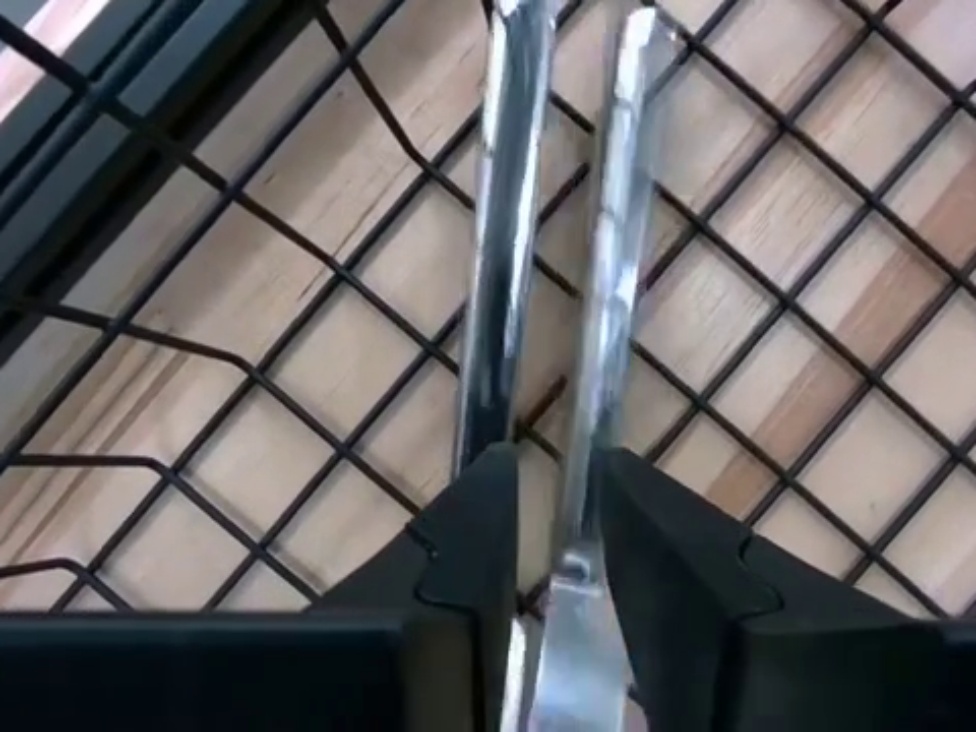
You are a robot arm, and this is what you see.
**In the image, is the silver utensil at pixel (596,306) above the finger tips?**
yes

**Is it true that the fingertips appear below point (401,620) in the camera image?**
no

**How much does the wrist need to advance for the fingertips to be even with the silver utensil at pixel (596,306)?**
2.6cm

